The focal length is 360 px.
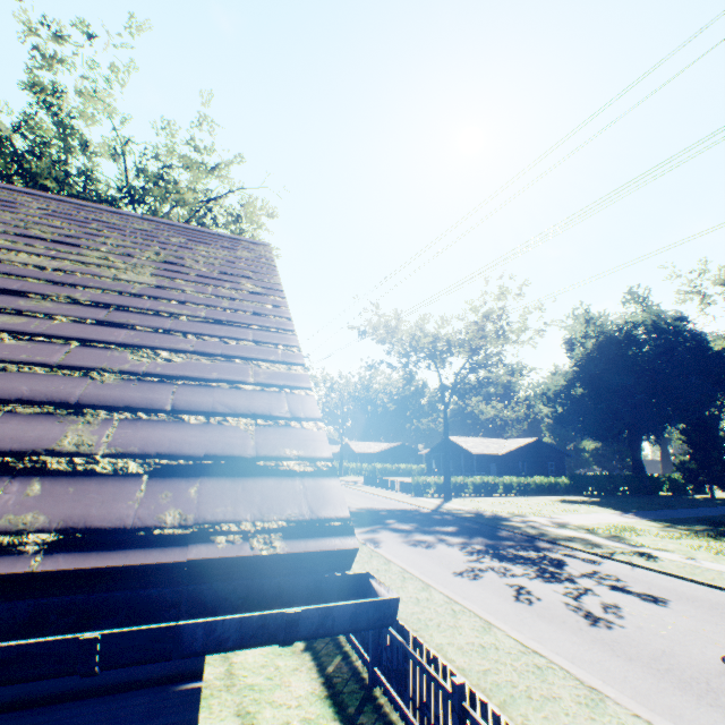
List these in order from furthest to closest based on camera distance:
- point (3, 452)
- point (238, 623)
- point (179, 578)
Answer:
point (3, 452) → point (179, 578) → point (238, 623)

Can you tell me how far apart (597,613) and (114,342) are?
12.4 meters

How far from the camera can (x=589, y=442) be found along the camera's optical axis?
3002 inches

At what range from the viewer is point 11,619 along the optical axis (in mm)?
1038

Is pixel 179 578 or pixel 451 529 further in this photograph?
pixel 451 529

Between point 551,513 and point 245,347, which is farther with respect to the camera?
point 551,513

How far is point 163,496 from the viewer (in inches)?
53.6

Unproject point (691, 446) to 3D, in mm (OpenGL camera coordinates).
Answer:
(41249, -10578, -45438)

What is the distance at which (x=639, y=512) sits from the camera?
28641 mm

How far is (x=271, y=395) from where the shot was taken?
7.20 ft

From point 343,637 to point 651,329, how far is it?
5159 centimetres

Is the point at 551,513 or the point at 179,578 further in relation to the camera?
the point at 551,513

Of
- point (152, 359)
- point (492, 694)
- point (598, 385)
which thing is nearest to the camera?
point (152, 359)

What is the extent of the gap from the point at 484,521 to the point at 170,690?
23835 millimetres

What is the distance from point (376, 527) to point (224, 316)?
19.4 metres

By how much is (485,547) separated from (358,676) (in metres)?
11.3

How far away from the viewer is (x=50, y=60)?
18547mm

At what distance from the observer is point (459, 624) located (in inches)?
328

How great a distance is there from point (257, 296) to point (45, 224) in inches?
114

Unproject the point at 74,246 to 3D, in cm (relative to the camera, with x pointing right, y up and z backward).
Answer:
(-311, 125, -391)

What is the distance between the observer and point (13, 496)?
1.21 m

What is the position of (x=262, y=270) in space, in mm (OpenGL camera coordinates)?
(-1427, 1314, -5160)

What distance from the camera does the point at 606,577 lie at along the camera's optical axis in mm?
12383
